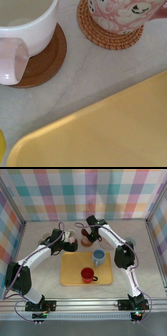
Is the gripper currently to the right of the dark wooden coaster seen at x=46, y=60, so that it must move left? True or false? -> True
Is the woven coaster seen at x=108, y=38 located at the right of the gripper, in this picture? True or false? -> True
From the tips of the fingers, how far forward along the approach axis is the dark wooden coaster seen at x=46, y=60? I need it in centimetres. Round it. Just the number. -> 14
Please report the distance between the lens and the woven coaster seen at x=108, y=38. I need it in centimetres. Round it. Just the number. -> 26
